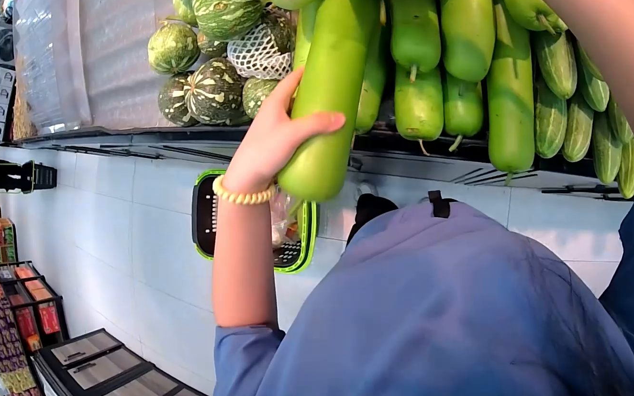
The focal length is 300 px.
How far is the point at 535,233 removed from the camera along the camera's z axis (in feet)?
3.515

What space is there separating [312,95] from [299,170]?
0.075m

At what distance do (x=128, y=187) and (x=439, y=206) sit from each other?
2.204 metres

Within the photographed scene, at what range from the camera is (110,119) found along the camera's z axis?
2.304 feet

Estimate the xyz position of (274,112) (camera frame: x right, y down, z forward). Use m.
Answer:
(-0.039, -0.079, 0.263)

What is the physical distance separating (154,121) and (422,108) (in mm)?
616

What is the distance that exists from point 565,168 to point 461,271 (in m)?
0.416

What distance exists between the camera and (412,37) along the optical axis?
0.284m

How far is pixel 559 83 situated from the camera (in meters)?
0.249

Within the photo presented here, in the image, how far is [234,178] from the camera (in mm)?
269

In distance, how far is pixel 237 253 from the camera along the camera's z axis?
293mm

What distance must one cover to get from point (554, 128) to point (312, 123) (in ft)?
1.061

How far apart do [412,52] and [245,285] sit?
320 mm

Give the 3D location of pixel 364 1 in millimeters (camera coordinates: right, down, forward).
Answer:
(53, -229, 284)

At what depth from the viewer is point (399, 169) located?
1303 millimetres

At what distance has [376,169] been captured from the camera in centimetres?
133.6

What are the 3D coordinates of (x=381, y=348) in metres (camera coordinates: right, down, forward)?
(0.046, 0.110, 0.191)

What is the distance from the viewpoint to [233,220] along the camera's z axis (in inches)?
10.92
